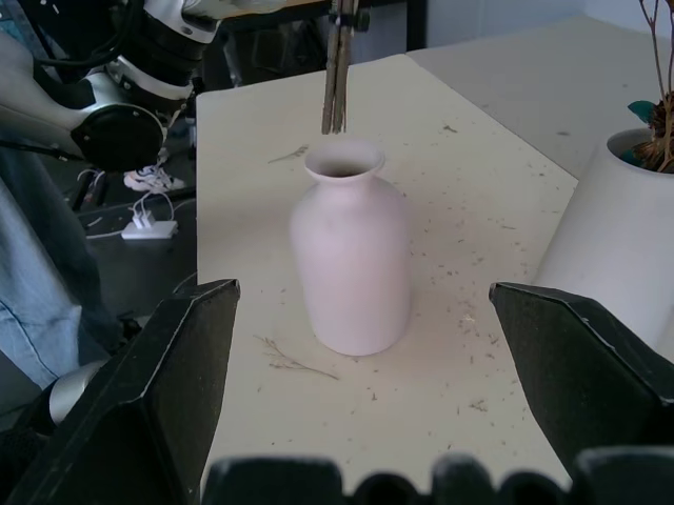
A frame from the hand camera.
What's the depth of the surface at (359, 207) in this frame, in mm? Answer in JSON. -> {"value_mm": 229}
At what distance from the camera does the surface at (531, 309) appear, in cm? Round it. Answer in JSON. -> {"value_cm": 9}
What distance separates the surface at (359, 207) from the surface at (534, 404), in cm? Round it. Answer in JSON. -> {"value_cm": 16}
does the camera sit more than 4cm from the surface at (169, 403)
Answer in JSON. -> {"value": true}
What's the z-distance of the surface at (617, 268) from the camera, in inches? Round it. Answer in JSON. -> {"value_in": 9}
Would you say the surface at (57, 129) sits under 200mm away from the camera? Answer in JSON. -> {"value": false}
